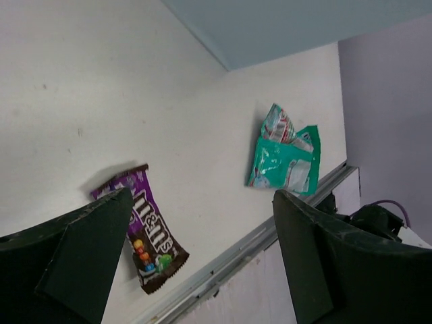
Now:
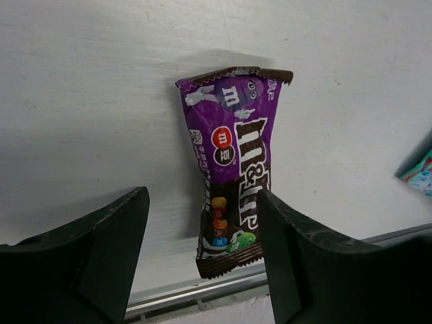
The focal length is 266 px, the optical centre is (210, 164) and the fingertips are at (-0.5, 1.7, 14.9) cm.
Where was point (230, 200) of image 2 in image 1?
[144, 239]
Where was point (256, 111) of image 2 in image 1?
[137, 189]
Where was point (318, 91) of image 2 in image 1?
[169, 163]
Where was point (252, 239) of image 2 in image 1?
[169, 258]
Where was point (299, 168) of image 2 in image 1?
[181, 206]
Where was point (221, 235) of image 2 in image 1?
[148, 263]
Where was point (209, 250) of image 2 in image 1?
[146, 276]
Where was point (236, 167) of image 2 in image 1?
[139, 221]
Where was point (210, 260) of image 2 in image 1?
[150, 283]
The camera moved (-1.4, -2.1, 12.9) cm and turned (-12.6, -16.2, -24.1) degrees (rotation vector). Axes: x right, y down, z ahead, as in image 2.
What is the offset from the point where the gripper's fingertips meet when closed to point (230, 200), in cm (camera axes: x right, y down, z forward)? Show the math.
In image 1: (144, 239)
Lens distortion: small
With the camera's turn undone = (144, 239) rotated by (12.6, 16.2, 24.1) degrees = (208, 162)
Parallax in y = 162 - 200 = -38 px
Pixels from centre = 162 - 164 = -2 px
Depth = (focal length · move down - pixels from centre · move ahead) / parallax = (266 · (-2.1) - (-2) · 12.9) / (-38) = (-558.6 - (-25.8)) / (-38) = -532.8 / (-38) = 14.0 cm
Right of the camera = (x - centre x) · depth / focal length = (230 - 210) · 14.0 / 266 = 1.1 cm
Down from the camera = (y - centre y) · depth / focal length = (200 - 164) · 14.0 / 266 = 1.9 cm
Offset = (right, down, depth) - fingertips = (1.1, 1.9, 14.0) - (-0.5, 1.7, 14.9) = (1.6, 0.2, -0.9) cm
Would the fingertips close on that exact spot? yes
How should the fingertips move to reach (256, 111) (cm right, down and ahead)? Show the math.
In image 1: (137, 189)
Lens distortion: small
With the camera's turn undone = (137, 189) rotated by (12.6, 16.2, 24.1) degrees = (220, 116)
Parallax in x = 220 - 256 = -36 px
Pixels from centre = 220 - 210 = 10 px
Depth = (focal length · move right - pixels from centre · move ahead) / parallax = (266 · (-1.4) - 10 · 12.9) / (-36) = (-372.4 - 129) / (-36) = -501.4 / (-36) = 13.9 cm
Right of the camera = (x - centre x) · depth / focal length = (256 - 210) · 13.9 / 266 = 2.4 cm
Down from the camera = (y - centre y) · depth / focal length = (111 - 164) · 13.9 / 266 = -2.8 cm
Offset = (right, down, depth) - fingertips = (2.4, -2.8, 13.9) - (-0.5, 1.7, 14.9) = (2.9, -4.5, -1.0) cm
Would the fingertips close on that exact spot? no
